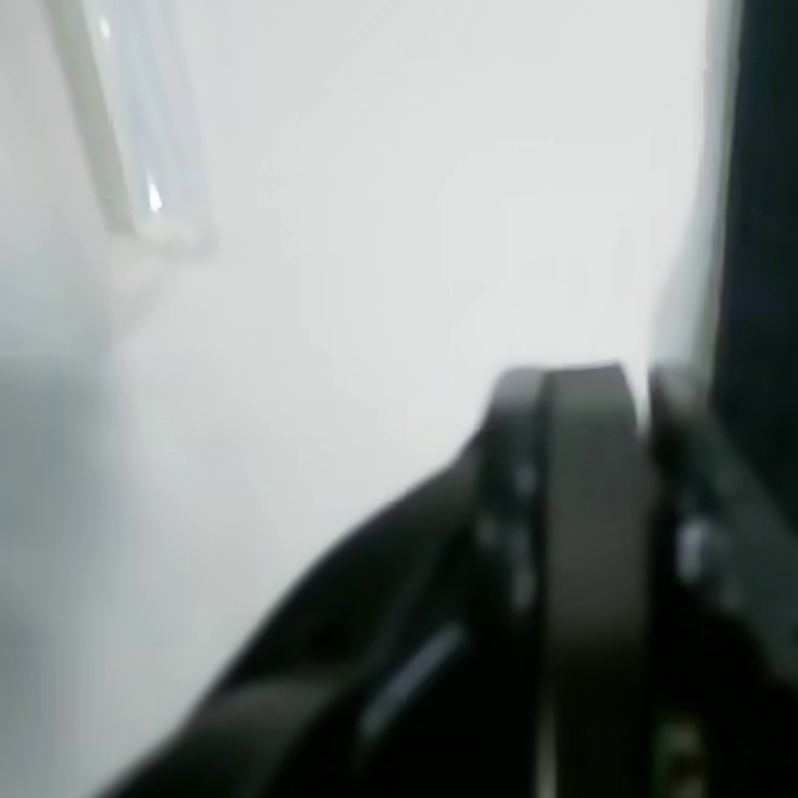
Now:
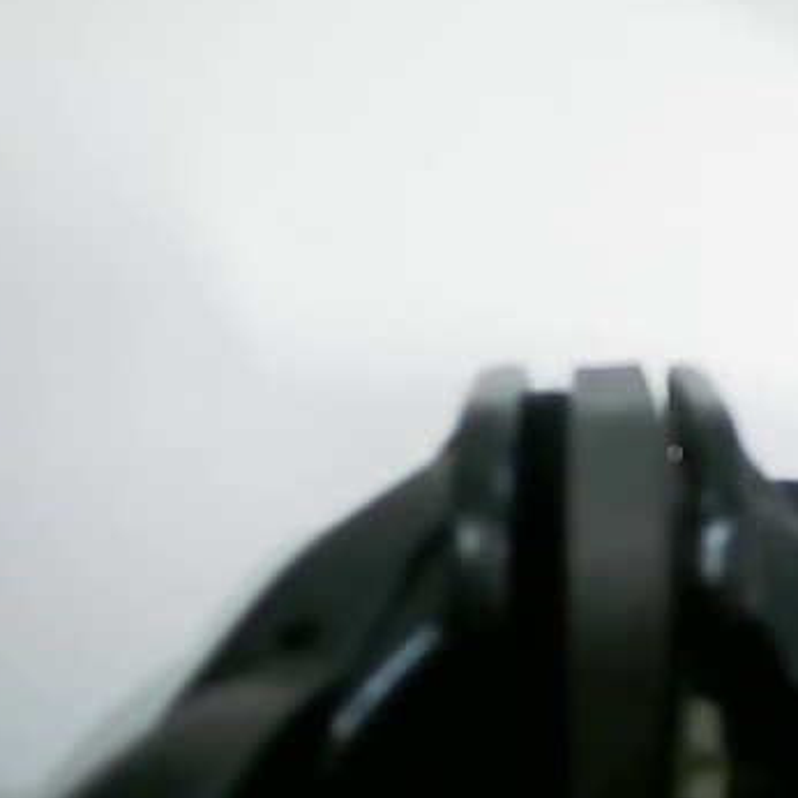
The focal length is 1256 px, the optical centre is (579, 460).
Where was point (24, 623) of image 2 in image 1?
out of view
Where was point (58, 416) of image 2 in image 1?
out of view
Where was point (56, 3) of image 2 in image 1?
out of view
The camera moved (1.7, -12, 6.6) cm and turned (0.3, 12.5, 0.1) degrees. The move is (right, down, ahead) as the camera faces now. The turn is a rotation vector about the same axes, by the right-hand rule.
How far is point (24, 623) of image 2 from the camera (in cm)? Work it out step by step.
Match in image 1: out of view, so can't triangulate
Depth ≈ 16.9 cm
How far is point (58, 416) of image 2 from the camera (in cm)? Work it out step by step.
Match in image 1: out of view, so can't triangulate
Depth ≈ 17.4 cm
